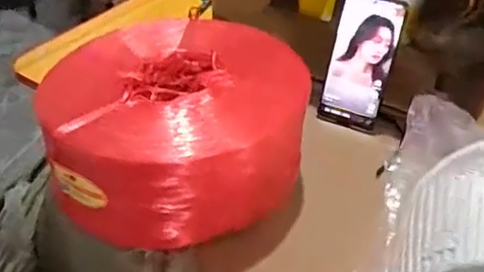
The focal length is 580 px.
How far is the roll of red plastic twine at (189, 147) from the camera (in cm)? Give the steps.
Opposite edges: (33, 104), (307, 104)
Real size ≈ 28.9 cm
Size in pixels = 307 - 33 = 274 px
Depth = focal length * real size / size in pixels = 580 * 28.9 / 274 = 61.2 cm
